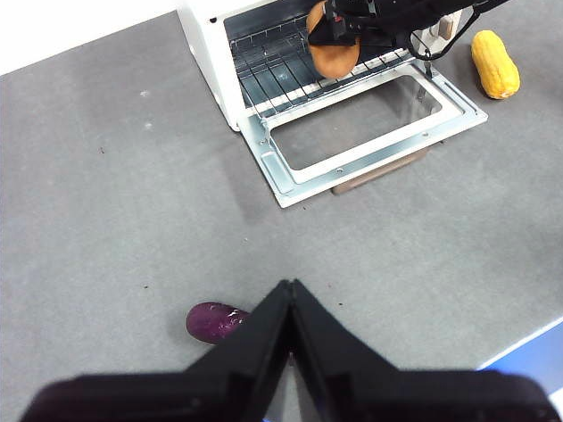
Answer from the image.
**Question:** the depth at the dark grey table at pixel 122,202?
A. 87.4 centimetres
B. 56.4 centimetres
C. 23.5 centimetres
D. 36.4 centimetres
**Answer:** B

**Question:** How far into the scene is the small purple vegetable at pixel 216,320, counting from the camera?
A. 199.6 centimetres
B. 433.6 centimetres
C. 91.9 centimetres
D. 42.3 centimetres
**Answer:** D

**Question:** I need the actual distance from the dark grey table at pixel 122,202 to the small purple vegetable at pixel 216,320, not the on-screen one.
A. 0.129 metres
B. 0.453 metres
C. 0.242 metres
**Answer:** C

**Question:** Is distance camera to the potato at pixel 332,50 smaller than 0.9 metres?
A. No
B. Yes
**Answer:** B

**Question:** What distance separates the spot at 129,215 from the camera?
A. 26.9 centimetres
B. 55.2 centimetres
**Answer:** B

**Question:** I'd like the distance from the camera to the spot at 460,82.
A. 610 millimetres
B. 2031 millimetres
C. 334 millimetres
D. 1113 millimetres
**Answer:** A

